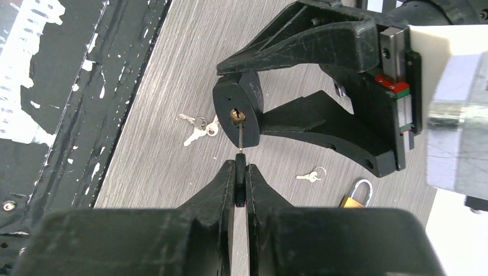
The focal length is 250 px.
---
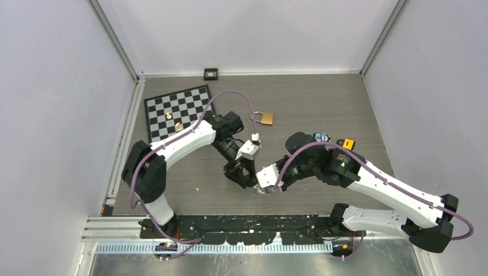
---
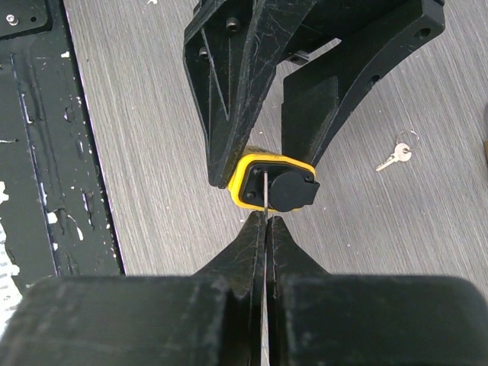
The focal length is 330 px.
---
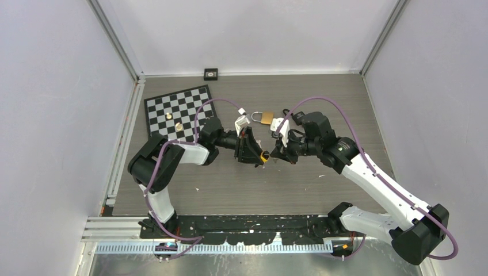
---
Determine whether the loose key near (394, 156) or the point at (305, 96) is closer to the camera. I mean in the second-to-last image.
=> point at (305, 96)
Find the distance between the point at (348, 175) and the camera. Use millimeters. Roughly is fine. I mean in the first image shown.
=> 478
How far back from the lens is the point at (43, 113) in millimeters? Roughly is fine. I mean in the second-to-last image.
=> 374
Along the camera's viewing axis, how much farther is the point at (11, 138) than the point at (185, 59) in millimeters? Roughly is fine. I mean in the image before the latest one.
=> 184
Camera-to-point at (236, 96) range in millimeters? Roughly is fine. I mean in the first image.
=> 178
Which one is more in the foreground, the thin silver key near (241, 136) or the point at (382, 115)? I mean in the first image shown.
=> point at (382, 115)
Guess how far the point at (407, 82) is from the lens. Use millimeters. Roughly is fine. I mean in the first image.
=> 128
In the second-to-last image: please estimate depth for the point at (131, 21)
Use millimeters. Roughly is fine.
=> 382
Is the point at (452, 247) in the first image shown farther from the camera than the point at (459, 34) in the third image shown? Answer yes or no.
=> yes
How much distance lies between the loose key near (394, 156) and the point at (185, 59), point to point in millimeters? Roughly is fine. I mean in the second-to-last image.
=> 250
